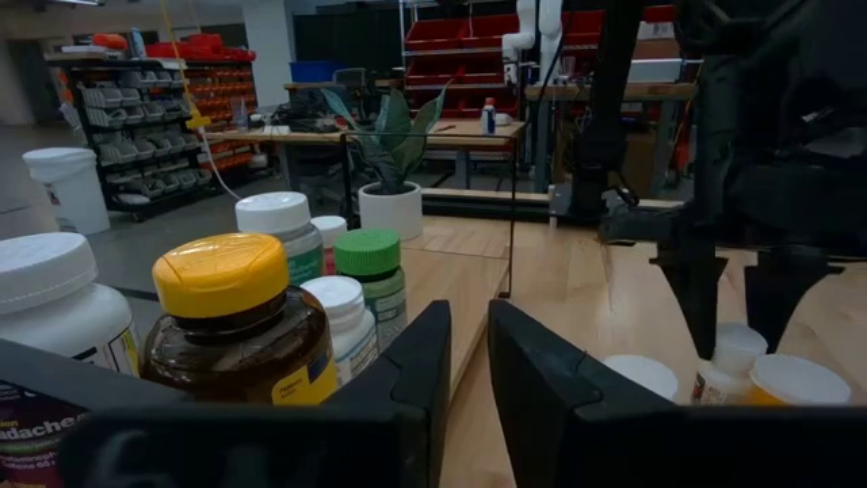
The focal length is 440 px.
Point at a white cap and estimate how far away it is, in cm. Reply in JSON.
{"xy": [268, 212], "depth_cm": 30.1}
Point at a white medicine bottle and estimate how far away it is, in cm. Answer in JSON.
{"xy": [721, 388], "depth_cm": 30.6}
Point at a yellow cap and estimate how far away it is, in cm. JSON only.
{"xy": [221, 275], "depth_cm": 15.2}
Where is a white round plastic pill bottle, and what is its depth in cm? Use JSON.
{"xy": [64, 313], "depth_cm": 19.0}
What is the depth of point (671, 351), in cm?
40.4
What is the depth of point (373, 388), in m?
0.06
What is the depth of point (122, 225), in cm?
358.2
